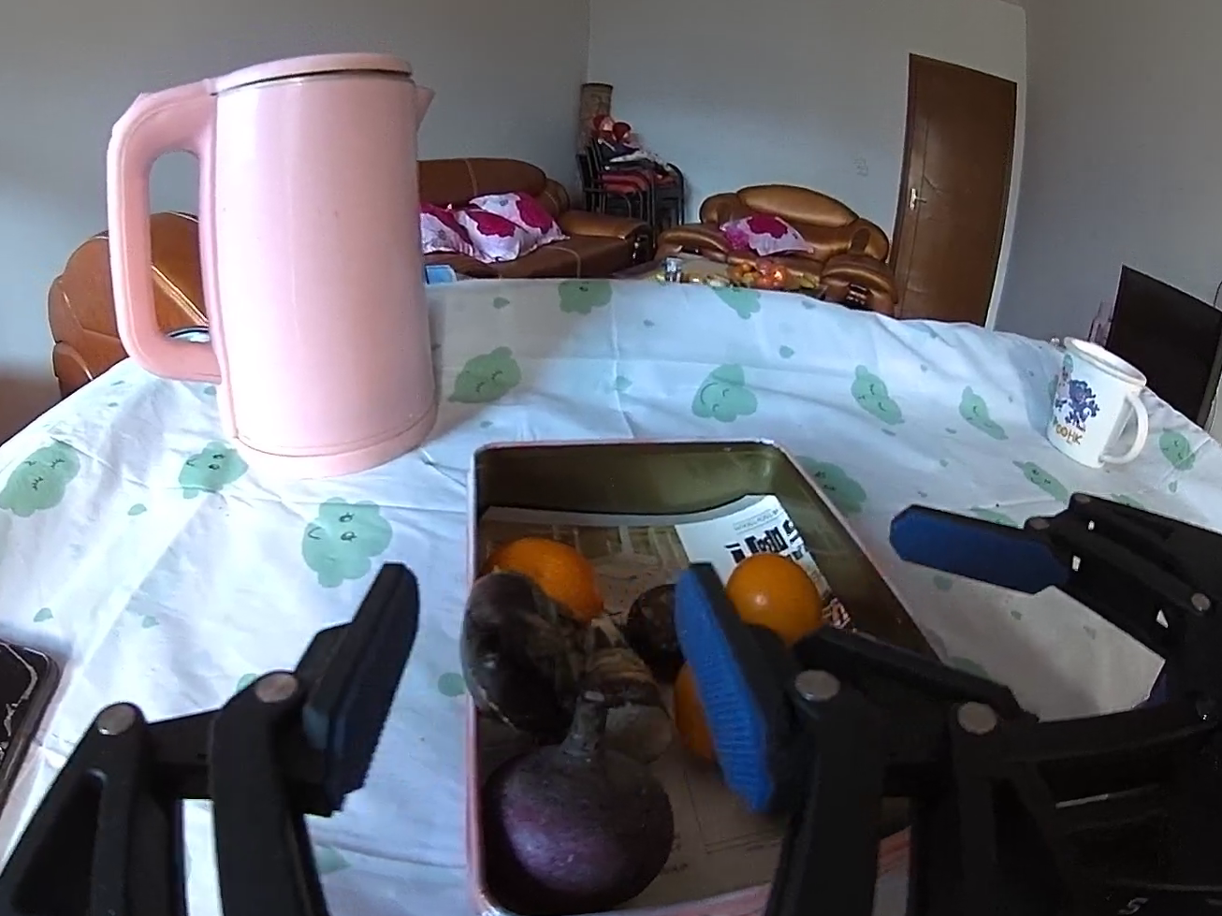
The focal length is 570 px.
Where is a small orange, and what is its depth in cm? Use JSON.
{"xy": [559, 569], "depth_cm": 19.5}
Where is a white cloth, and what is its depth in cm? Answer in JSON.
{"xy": [152, 560], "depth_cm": 22.7}
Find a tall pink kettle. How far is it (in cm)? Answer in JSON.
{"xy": [314, 354], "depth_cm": 28.6}
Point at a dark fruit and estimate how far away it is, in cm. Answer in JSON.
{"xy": [579, 827], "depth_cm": 10.3}
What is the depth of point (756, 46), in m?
3.395
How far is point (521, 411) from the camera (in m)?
0.378
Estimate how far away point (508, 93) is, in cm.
341.9
